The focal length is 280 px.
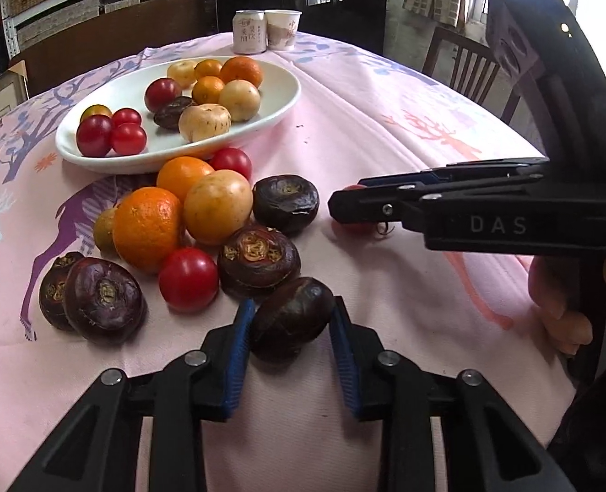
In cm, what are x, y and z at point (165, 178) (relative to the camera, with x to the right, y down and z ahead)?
(-8.3, -4.0, 15.3)

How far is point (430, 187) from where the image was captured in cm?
10.5

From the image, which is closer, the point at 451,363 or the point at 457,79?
the point at 451,363

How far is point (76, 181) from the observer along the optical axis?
0.603 ft

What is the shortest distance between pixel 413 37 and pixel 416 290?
5.660 ft

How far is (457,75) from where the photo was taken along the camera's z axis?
2.364ft

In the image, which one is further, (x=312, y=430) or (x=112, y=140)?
(x=112, y=140)

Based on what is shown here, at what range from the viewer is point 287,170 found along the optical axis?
207mm

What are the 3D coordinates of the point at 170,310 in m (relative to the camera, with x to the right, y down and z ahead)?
(-0.067, 0.033, 0.131)

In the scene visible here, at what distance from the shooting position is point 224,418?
0.064 m

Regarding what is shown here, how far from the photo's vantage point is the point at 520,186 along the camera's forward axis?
0.250 feet

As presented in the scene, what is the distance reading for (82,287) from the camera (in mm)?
97

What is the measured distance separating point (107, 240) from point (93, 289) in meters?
0.045

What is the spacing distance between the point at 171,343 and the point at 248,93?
210mm

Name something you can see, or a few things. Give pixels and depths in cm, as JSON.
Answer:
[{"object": "paper cup", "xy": [282, 28], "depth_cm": 42.0}, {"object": "pink cloth", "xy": [386, 117], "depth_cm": 27.8}, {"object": "drink can", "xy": [248, 32], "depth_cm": 40.1}]

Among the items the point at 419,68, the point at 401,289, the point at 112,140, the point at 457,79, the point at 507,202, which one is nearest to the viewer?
the point at 507,202

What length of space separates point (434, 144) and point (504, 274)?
161 millimetres

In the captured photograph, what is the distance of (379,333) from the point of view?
0.129m
